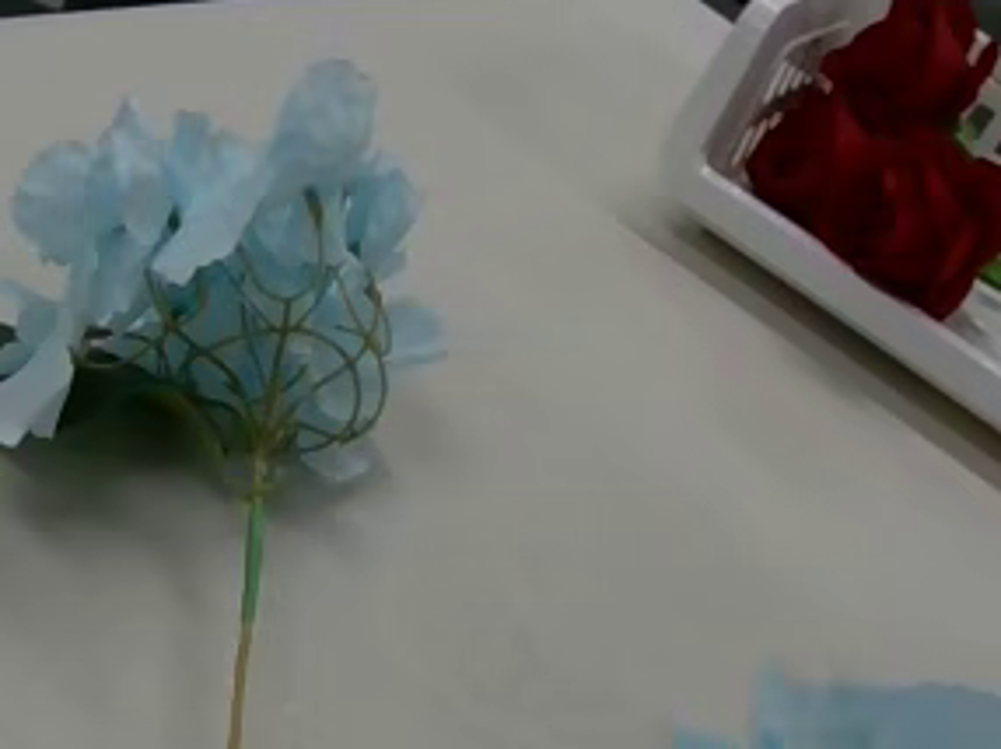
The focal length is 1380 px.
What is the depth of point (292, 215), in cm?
37.6
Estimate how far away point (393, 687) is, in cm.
40.1
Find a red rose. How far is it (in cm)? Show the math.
Position in the image: (918, 61)
Endpoints: (881, 23), (957, 118)
Span in pixels = √((957 - 881)² + (118 - 23)²) = 122 px
Physical span ≈ 6.7 cm
Distance from the camera = focal length × physical span / span in pixels = 1380 × 6.7 / 122 = 75.8 cm
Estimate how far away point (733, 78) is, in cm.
66.8
